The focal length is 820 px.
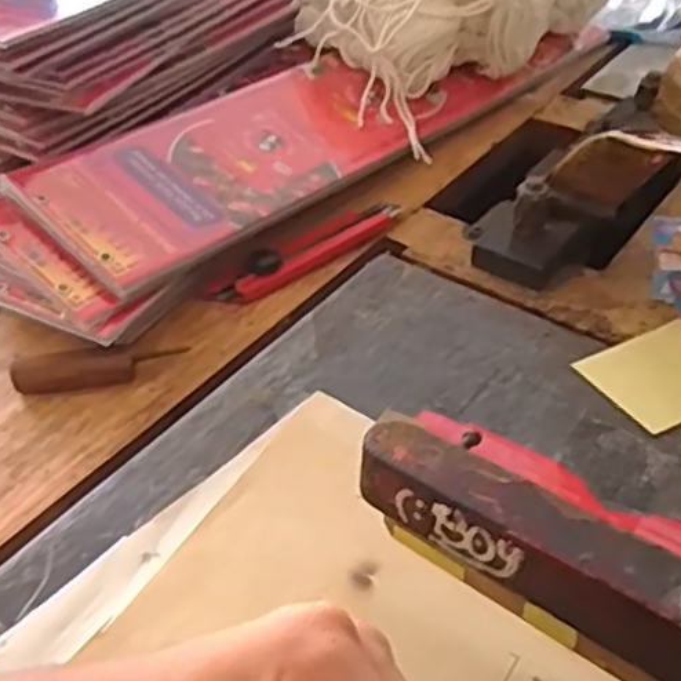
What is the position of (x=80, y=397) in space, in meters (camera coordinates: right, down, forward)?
(-0.140, 0.031, 0.434)

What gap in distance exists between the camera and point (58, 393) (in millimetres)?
436

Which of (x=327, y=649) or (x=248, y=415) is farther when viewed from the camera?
(x=248, y=415)

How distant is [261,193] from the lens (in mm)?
514

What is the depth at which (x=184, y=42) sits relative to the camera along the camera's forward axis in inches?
23.29

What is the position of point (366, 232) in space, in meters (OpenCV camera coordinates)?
(0.016, -0.071, 0.547)

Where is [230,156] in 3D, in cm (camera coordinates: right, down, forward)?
(-7.0, -11.7, 53.0)

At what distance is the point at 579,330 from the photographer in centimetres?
48.4

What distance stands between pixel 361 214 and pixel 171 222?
0.141 metres

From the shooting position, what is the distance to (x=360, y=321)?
480mm

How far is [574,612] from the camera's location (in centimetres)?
26.7

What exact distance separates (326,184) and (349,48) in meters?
0.141

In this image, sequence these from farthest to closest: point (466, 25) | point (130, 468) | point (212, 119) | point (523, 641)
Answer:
point (466, 25), point (212, 119), point (130, 468), point (523, 641)

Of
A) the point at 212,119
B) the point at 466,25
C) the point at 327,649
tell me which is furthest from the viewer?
the point at 466,25

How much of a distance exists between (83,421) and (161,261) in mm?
97

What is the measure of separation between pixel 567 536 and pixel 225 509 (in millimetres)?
170

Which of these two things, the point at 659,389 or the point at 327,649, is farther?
the point at 659,389

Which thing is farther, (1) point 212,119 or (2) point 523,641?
(1) point 212,119

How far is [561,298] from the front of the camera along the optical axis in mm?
498

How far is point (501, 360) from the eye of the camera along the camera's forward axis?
453mm

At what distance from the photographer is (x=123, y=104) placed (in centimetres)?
53.8

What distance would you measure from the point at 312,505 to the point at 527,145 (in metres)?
0.395

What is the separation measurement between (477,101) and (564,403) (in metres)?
0.313
